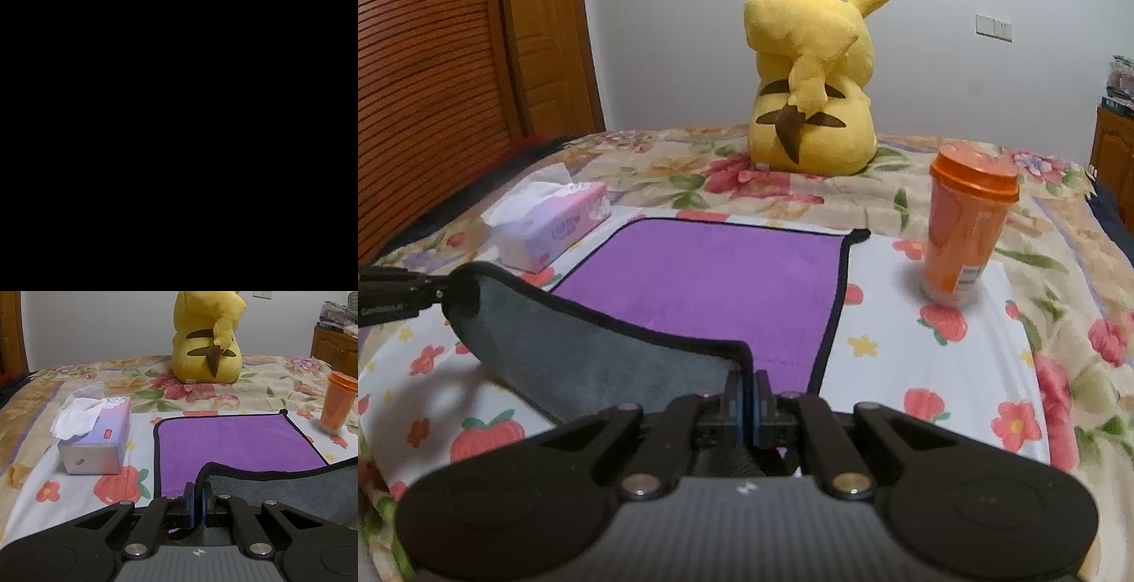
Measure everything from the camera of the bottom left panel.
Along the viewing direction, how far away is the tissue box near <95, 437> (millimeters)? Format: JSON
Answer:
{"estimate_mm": 275}
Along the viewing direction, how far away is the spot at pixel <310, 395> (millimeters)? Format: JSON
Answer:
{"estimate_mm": 623}
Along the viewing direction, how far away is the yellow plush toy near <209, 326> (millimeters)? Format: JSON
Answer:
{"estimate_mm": 573}
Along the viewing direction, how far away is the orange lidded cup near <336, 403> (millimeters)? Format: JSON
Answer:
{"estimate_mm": 354}
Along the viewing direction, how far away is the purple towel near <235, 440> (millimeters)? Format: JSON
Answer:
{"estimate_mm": 364}
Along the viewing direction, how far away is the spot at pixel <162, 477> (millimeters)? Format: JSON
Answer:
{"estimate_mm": 291}
